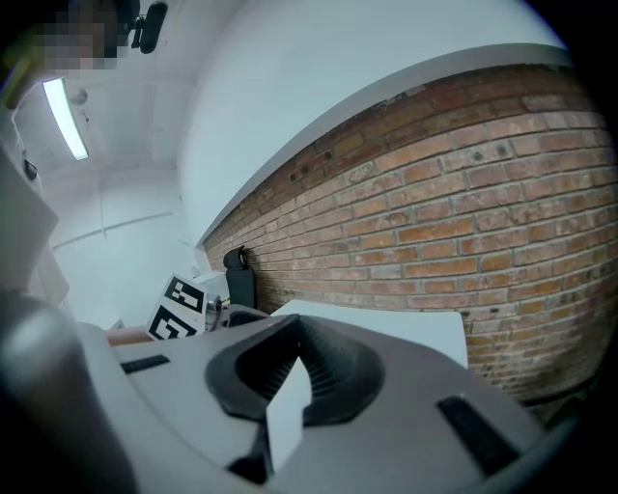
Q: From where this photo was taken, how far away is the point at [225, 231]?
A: 121.6 cm.
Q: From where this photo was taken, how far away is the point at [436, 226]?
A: 33.1 cm.
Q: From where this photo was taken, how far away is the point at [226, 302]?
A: 108.4 cm.
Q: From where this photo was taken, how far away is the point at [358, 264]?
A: 52.0 cm.
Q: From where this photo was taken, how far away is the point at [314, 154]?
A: 51.0 cm.
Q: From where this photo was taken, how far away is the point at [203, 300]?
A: 16.8 cm.
